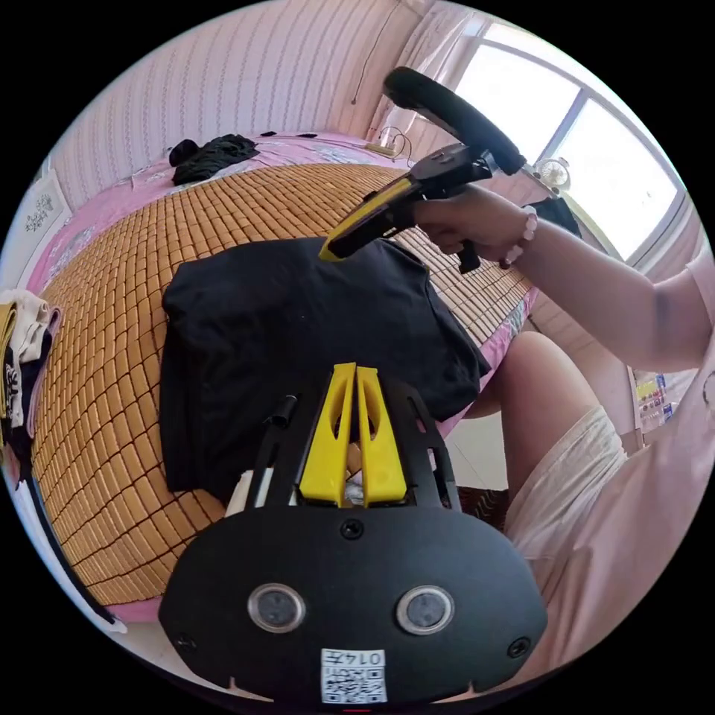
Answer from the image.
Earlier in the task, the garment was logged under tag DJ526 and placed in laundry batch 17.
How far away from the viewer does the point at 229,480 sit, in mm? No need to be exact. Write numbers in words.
One hundred forty-five millimetres
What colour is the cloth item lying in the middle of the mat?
black
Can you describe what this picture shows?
A fisheye view from a gripper shows a black garment on a woven tan mat over a bed, while a person beside it holds a second gripper with yellow tips near a bright window.
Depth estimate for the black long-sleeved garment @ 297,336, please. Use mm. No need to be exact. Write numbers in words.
Two hundred twenty-two millimetres
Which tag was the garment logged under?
DJ526
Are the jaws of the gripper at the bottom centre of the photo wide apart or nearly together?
nearly together
